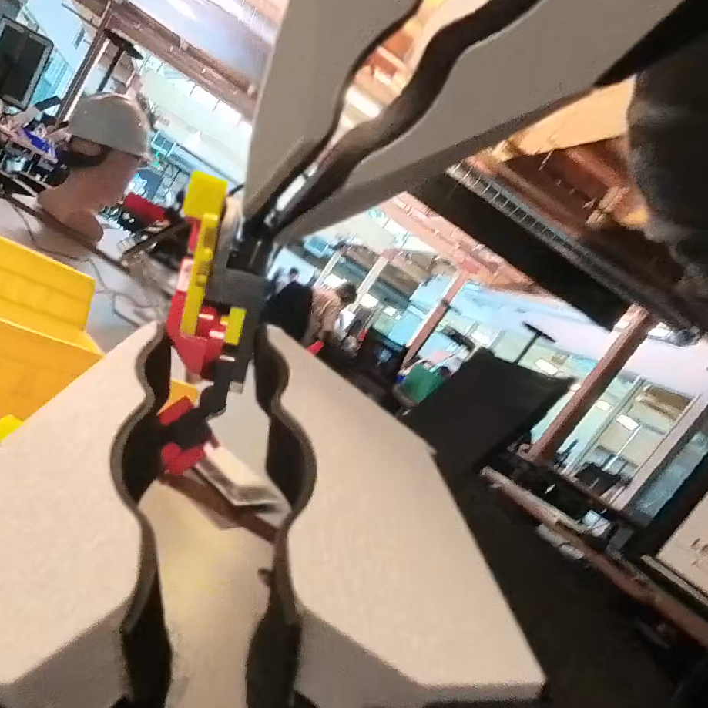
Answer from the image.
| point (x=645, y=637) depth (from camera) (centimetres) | 255.3 |
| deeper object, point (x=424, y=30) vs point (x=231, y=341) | point (x=424, y=30) |
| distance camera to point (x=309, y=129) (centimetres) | 12.1 |
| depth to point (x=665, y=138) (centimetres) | 27.5 |
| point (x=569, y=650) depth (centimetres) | 7.2 |
